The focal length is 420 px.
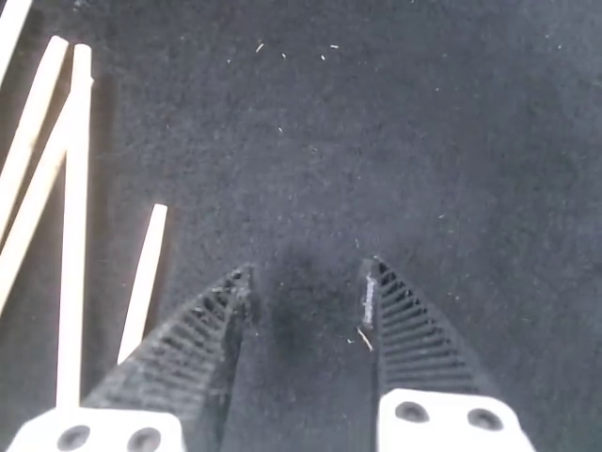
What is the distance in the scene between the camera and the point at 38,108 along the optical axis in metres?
0.13

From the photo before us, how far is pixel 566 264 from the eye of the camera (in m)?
0.15

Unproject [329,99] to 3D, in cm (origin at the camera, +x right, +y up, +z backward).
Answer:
(0.6, 4.4, -14.8)

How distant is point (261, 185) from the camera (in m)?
0.14

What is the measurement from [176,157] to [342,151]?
0.184ft

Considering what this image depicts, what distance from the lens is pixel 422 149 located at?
0.495 feet

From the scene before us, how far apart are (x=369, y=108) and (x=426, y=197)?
37 millimetres

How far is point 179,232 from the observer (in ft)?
0.45

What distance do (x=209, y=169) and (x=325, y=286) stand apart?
0.06 meters

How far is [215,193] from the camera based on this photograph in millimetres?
141

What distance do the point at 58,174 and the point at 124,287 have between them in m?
0.04

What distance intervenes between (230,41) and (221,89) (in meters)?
0.02

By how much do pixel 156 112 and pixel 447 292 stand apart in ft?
0.38

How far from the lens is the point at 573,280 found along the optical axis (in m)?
0.15

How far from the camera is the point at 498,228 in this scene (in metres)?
0.15

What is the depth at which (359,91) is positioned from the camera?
150 mm

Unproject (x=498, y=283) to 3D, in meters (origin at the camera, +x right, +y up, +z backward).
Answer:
(0.066, -0.020, -0.150)

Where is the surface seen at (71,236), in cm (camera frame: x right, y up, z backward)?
(-7.5, -0.3, -13.3)
